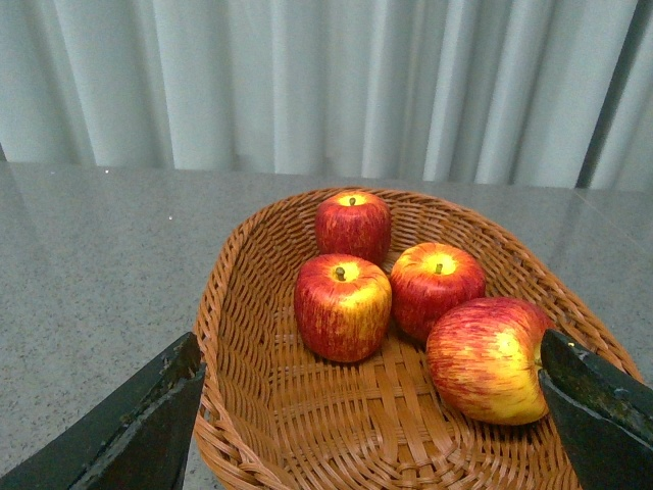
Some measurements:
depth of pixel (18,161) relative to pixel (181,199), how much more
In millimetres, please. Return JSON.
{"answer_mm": 137}
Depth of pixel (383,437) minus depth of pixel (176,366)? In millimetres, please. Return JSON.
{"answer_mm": 154}
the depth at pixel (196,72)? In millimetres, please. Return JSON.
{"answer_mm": 601}
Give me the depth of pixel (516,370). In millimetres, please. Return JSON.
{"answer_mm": 208}
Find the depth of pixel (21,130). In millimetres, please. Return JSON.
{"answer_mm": 656}
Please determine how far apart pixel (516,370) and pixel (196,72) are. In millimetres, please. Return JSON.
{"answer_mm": 587}
